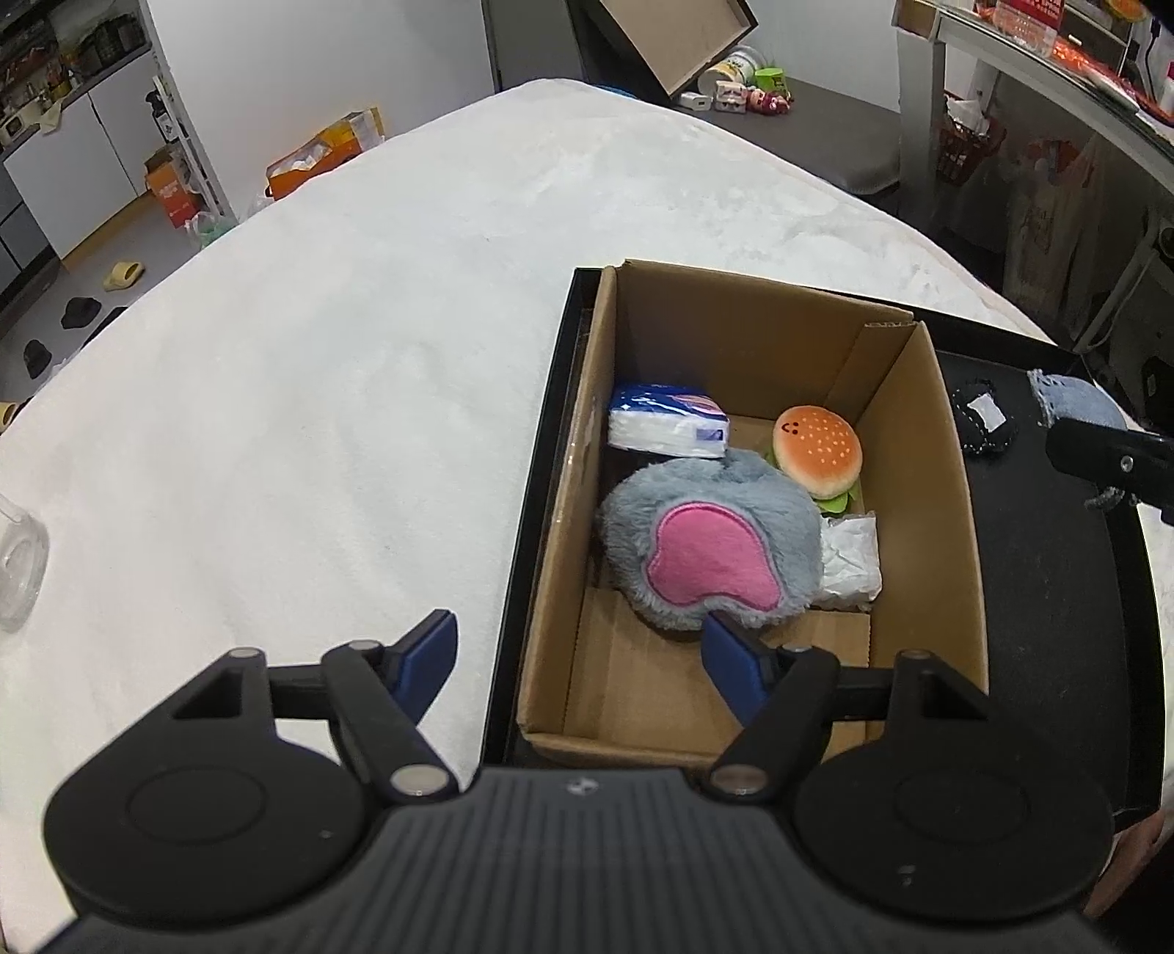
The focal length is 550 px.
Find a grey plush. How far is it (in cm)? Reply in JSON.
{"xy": [712, 544], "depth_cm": 19.5}
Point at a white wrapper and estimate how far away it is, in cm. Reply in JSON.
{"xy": [852, 566], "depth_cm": 22.4}
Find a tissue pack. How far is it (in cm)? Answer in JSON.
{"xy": [668, 430], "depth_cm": 22.9}
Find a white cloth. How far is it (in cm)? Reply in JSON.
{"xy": [331, 368], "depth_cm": 36.1}
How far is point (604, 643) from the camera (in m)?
0.24
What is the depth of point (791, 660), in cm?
9.5
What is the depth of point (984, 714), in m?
0.07
